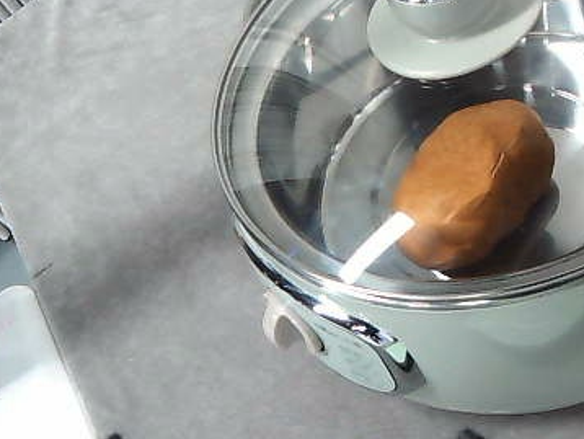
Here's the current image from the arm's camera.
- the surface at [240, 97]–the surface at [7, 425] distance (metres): 0.279
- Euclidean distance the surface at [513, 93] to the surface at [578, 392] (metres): 0.180
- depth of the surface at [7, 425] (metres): 0.485
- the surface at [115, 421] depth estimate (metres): 0.456
